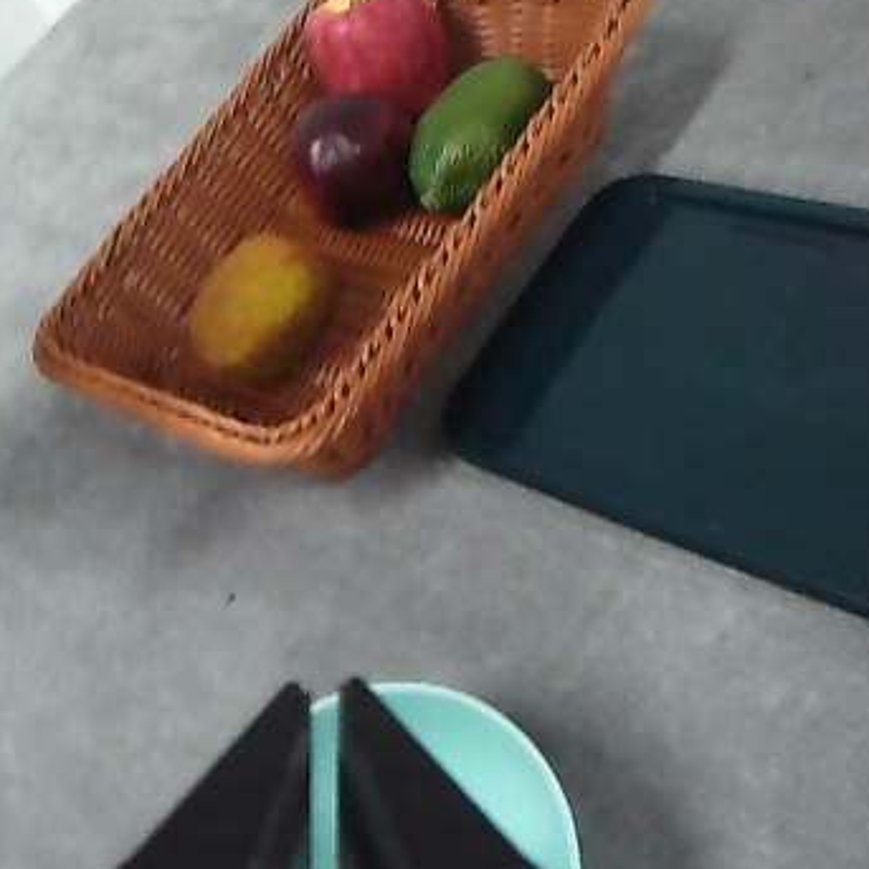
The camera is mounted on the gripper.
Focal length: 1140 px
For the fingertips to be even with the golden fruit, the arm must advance 38.1 centimeters.
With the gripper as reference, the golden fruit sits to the left.
